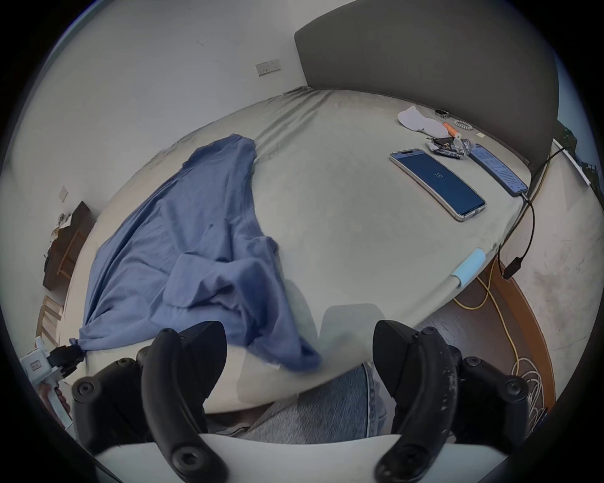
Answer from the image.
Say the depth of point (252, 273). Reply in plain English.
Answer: Roughly 5.2 inches from the viewpoint.
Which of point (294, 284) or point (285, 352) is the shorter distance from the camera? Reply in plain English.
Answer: Point (285, 352) is closer to the camera.
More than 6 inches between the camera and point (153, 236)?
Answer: Yep.
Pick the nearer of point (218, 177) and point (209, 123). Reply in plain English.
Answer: Looks like point (218, 177).
